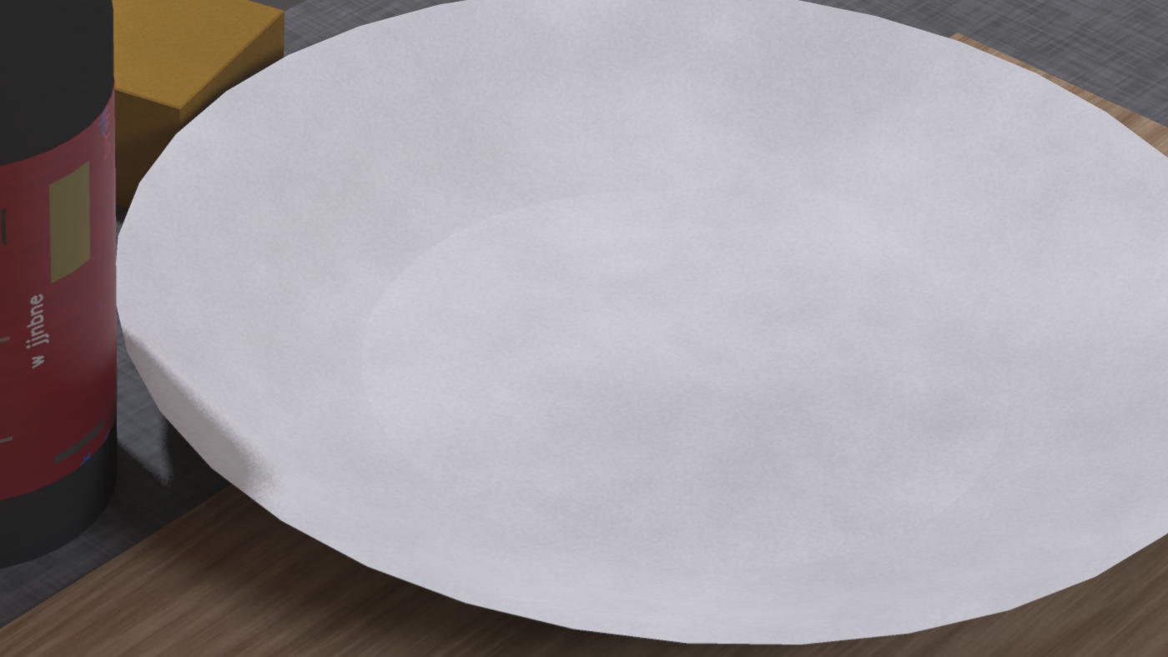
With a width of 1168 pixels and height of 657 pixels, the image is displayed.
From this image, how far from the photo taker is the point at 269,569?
683 mm

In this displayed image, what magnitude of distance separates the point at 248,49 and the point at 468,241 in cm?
6.0

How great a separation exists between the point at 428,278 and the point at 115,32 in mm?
83

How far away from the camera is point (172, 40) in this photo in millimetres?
775

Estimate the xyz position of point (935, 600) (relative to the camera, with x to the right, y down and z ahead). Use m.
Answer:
(0.058, 0.045, 0.655)

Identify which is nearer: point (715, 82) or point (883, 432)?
point (883, 432)

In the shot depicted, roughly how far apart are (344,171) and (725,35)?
3.49 inches

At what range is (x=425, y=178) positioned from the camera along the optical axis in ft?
2.533

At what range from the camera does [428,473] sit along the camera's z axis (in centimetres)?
70.2

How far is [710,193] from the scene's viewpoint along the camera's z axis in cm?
78.3

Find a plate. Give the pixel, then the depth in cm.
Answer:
[669, 315], 74.7 cm

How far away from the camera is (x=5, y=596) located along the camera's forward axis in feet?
2.212

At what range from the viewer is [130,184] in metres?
0.771

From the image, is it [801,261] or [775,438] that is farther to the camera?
[801,261]

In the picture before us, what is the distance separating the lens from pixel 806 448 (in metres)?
0.715

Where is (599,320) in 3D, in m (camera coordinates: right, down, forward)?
(0.003, -0.002, 0.744)

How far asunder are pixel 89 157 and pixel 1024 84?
0.219 metres

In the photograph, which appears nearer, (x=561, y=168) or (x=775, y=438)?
(x=775, y=438)
